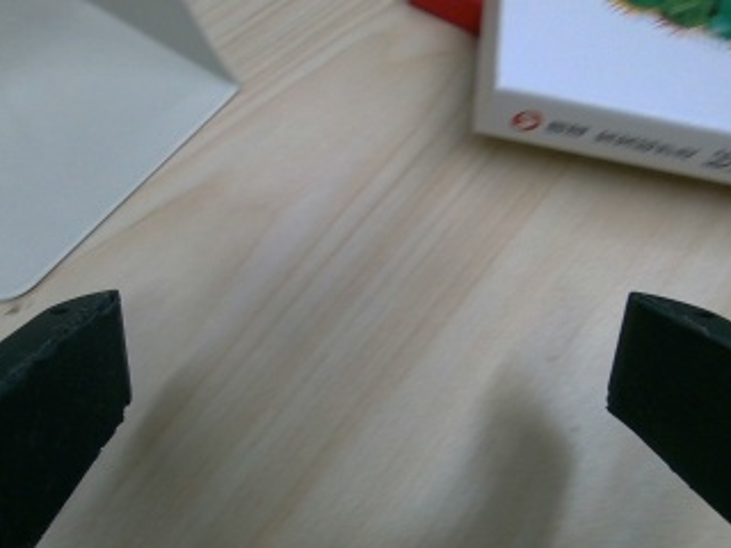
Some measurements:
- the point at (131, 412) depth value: 9.9 centimeters
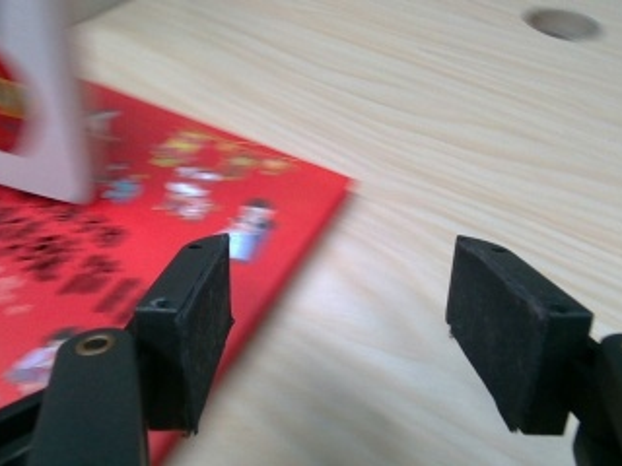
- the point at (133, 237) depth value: 15.5 centimeters
